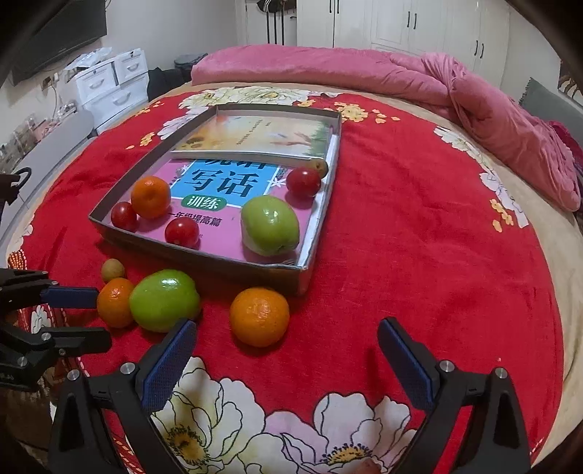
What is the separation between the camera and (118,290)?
0.130 metres

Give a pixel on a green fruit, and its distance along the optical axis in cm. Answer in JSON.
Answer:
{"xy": [165, 299], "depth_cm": 12.6}

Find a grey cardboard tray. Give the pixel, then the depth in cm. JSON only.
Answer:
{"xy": [204, 257], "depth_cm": 13.5}

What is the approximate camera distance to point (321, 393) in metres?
0.112

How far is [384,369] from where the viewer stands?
118mm

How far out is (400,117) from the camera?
33.5cm

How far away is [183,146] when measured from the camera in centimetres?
26.0

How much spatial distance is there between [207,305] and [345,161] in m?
0.220

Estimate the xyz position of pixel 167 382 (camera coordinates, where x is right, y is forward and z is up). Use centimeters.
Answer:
(-5.1, 7.2, -5.3)

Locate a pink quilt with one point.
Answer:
(418,80)

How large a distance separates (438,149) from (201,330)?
39.6 centimetres

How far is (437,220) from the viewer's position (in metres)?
0.196

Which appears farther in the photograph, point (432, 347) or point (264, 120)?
point (264, 120)

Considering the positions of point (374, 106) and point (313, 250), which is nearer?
point (313, 250)

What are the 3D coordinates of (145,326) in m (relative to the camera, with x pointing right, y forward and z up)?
(-0.097, 0.124, -0.048)

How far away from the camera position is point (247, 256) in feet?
0.556

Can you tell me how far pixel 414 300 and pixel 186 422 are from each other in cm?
18.0

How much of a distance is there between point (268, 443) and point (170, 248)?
140 millimetres

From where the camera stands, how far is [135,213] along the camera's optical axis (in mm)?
178

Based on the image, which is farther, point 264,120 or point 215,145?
point 264,120
